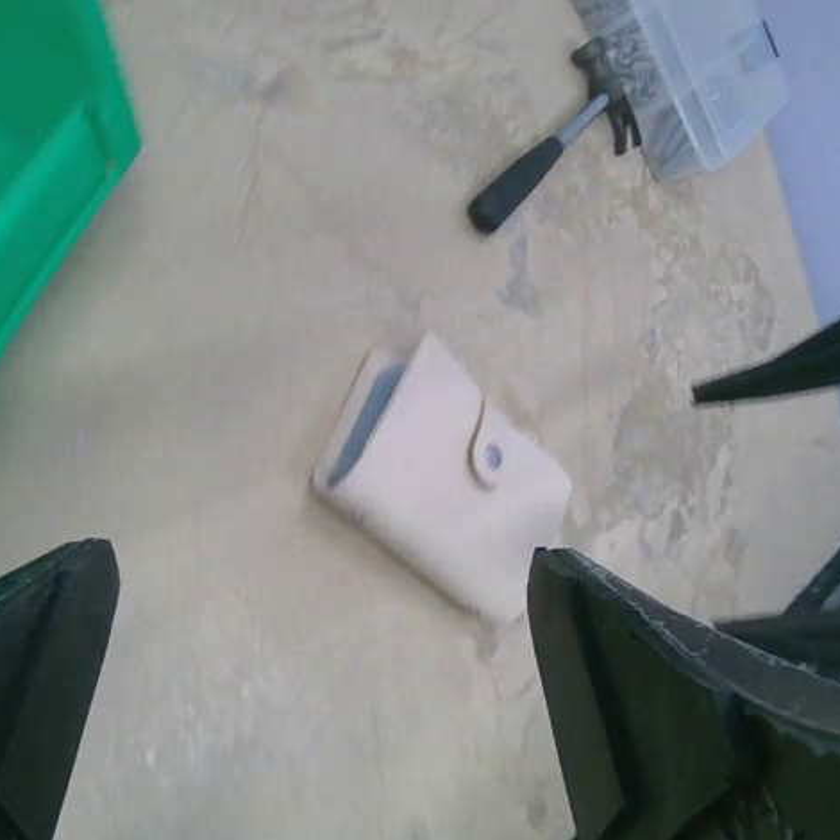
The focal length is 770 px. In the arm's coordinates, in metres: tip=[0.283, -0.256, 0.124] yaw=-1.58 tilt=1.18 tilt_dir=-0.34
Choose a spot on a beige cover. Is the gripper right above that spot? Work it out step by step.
Beige cover: pixel (451, 490)
Where the gripper would land: (96, 577)
Gap right in the picture ≈ 0.123 m
Gap up in the picture ≈ 0.036 m
Picture right, in the arm's axes = (cos(yaw), sin(yaw)) = (cos(-1.58), sin(-1.58)) = (-0.009, -1.000)
Picture up, in the arm's axes = (-sin(yaw), cos(yaw)) = (1.000, -0.009)
Move = gap right · picture right + gap up · picture up = 0.123 · (-0.009, -1.000) + 0.036 · (1.000, -0.009) = (0.035, -0.123) m
Goal = tip + move = (0.283, -0.256) + (0.035, -0.123) = (0.318, -0.379) m
Length of the move = √(0.035² + (-0.123)²) = 0.128 m
Lined up (within 0.02 m)? 0.128 ≥ 0.02, so no
